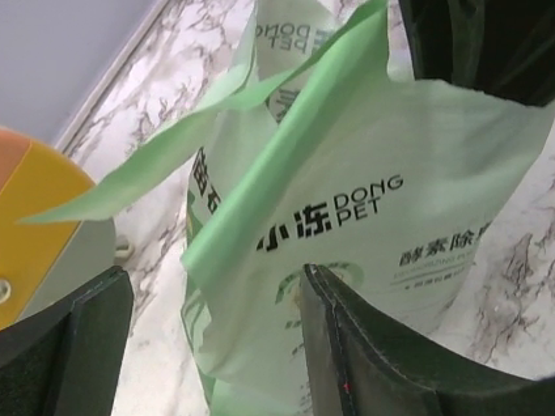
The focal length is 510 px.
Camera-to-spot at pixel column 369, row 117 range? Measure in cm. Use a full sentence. The spot at pixel column 369, row 117 has a depth from the camera of 18.2cm.
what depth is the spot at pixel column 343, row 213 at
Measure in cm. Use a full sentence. The spot at pixel column 343, row 213 sits 20.7cm from the camera.
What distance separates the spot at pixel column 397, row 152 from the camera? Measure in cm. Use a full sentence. From the lens, the spot at pixel column 397, row 152 is about 19.8cm away.
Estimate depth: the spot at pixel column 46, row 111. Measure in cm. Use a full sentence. The range from the camera to the spot at pixel column 46, row 111 is 62.2cm.
